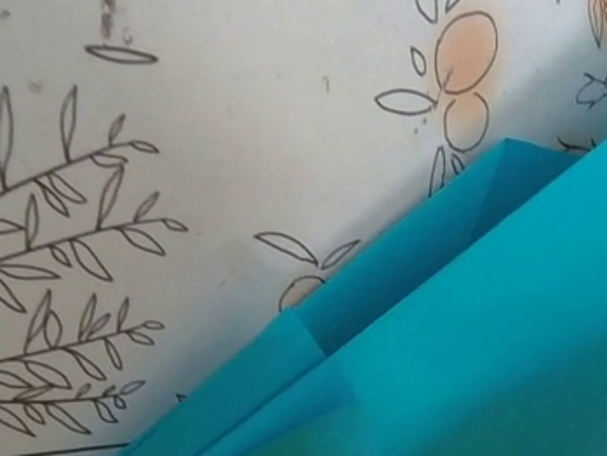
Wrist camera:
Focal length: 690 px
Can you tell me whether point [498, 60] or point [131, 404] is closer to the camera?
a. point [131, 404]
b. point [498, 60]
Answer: a
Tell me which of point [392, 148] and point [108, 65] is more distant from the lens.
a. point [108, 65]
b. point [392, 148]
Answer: b
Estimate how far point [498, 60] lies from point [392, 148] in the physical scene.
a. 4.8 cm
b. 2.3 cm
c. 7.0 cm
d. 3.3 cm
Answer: b
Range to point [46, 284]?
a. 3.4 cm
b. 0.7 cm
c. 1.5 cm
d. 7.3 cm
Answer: d
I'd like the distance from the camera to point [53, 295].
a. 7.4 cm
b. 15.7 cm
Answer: a
